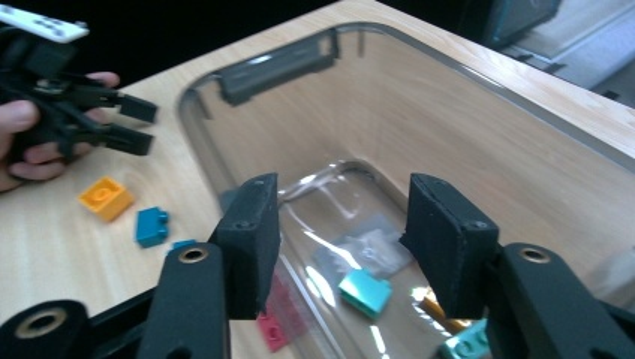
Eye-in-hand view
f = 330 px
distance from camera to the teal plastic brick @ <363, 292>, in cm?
around 22.7 centimeters
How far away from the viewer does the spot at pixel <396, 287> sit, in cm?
around 24.2 centimeters
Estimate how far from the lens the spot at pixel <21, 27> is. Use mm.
around 263 millimeters
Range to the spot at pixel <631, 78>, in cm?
around 138.7 centimeters
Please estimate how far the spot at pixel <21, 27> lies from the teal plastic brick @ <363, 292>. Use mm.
around 341 millimeters
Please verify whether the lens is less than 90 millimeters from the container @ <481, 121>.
no
